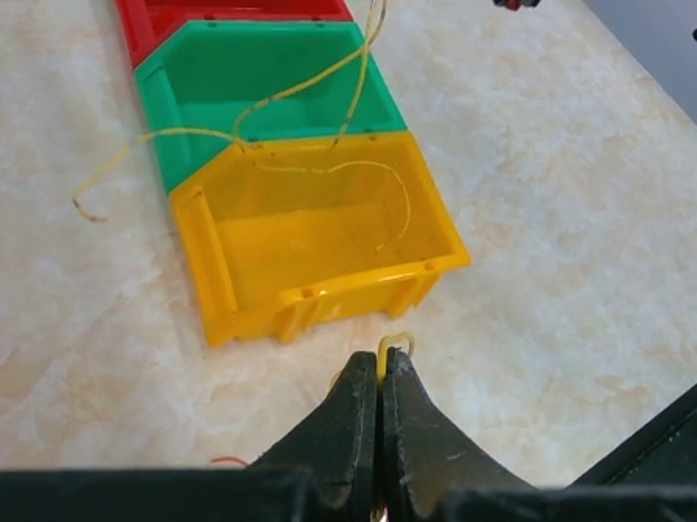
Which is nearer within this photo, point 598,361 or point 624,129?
point 598,361

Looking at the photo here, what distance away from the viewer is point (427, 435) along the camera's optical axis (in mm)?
91

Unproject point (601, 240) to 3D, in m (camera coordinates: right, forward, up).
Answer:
(0.248, 0.585, 0.021)

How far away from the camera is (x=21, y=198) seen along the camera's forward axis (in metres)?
0.44

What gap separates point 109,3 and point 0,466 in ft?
1.35

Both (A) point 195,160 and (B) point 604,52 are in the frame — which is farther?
(B) point 604,52

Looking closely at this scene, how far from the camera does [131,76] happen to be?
0.53 metres

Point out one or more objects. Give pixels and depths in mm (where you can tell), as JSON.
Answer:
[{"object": "yellow bin", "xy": [316, 233], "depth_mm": 490}, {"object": "long yellow cable", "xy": [341, 64]}]

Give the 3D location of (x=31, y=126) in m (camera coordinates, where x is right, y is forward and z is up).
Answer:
(-0.239, 0.475, 0.102)

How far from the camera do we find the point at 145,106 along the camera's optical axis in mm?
475

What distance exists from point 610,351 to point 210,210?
355 mm

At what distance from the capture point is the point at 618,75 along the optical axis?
29.58 inches

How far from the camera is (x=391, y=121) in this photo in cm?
47.2

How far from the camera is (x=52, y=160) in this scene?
0.46 meters

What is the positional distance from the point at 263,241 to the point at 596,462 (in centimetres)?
31.0

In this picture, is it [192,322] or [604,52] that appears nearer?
[192,322]

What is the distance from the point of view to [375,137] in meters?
0.45

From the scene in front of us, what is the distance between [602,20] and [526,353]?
60.1 centimetres
